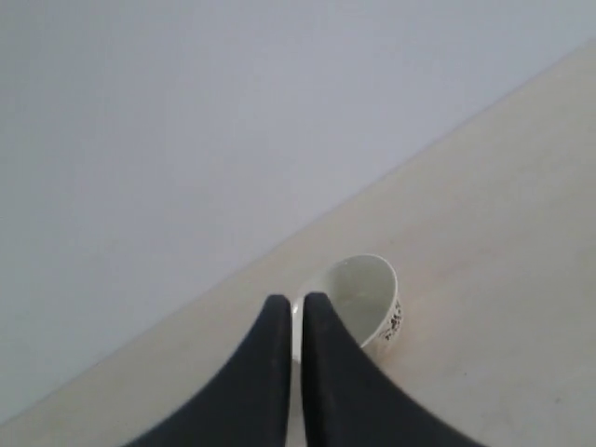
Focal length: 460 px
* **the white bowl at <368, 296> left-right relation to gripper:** right
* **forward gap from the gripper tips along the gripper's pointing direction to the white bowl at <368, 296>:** 31 centimetres
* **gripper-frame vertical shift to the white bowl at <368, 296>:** down 19 centimetres
